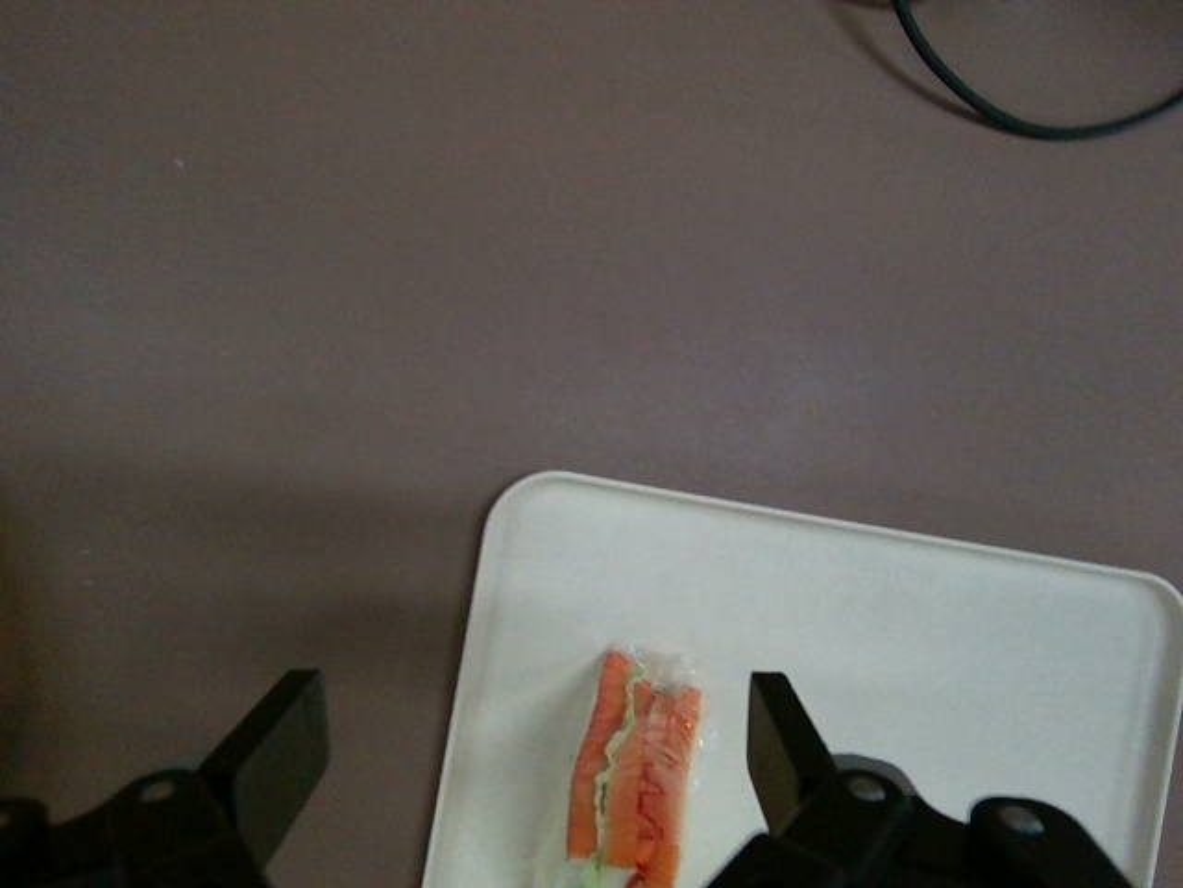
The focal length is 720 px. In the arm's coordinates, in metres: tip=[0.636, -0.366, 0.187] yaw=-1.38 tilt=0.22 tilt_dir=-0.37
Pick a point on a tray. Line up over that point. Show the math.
Tray: at (991, 670)
Going straight down, the gripper lands at: (525, 570)
Error right in the picture ≈ 0.244 m
Error up in the picture ≈ -0.061 m
Picture right, in the arm's axes = (cos(yaw), sin(yaw)) = (cos(-1.38), sin(-1.38)) = (0.190, -0.982)
Picture up, in the arm's axes = (-sin(yaw), cos(yaw)) = (0.982, 0.190)
Move = error right · picture right + error up · picture up = 0.244 · (0.190, -0.982) + (-0.061) · (0.982, 0.190) = (-0.014, -0.251) m
Goal = tip + move = (0.636, -0.366) + (-0.014, -0.251) = (0.622, -0.617) m
Distance to move = √((-0.014)² + (-0.251)²) = 0.251 m
Lined up to begin with (within 0.02 m)? 0.251 ≥ 0.02, so no
